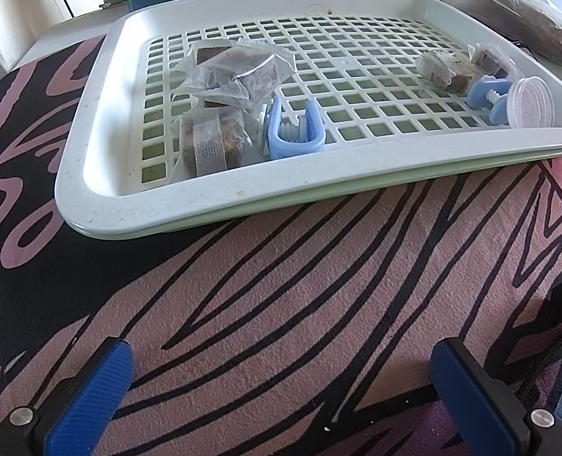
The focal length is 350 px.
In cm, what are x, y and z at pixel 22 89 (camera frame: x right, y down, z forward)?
(-23.9, -13.1, 24.5)

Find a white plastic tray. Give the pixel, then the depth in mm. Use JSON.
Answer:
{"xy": [88, 176], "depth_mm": 117}

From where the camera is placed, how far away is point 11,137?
0.644 feet

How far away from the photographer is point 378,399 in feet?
0.33

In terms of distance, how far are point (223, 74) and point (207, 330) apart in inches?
3.88

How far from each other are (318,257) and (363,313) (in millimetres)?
28

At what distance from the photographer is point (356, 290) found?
0.418ft

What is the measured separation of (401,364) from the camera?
10.9 cm

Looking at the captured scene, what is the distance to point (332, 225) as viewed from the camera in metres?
0.15

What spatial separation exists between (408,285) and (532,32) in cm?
40.0

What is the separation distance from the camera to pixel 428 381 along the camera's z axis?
0.342 ft

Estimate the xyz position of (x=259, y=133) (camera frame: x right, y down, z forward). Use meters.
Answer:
(-0.008, -0.037, 0.134)

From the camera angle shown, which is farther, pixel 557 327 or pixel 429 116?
pixel 429 116

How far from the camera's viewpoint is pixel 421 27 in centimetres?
28.5

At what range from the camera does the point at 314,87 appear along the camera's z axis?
0.20 metres

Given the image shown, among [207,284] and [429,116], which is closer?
[207,284]

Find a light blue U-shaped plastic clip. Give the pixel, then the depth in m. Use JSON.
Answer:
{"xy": [295, 130], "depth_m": 0.145}

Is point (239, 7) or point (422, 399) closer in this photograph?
point (422, 399)
